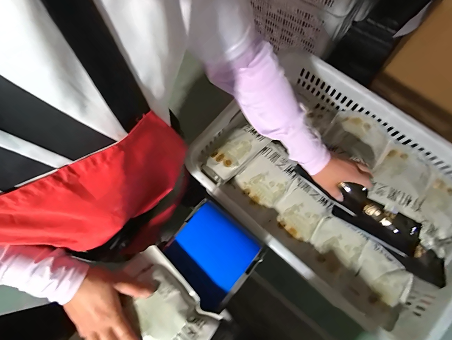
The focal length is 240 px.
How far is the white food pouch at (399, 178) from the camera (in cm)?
56.7
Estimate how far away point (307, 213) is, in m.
0.547
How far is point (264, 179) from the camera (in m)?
0.571
